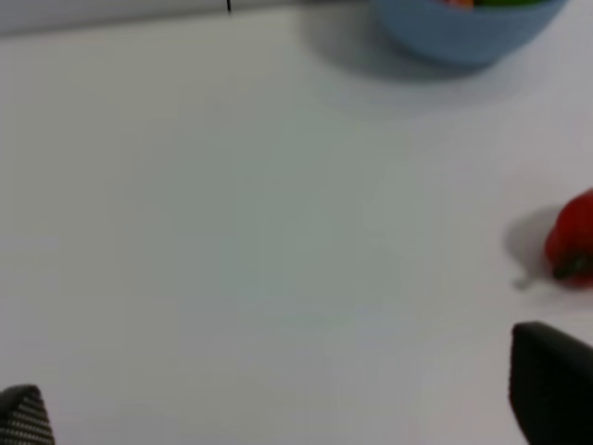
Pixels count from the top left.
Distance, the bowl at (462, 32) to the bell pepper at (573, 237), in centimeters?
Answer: 21.3 cm
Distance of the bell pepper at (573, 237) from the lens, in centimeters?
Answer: 39.2 cm
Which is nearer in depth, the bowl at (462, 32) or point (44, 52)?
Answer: the bowl at (462, 32)
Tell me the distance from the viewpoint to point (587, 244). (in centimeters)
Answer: 38.4 cm
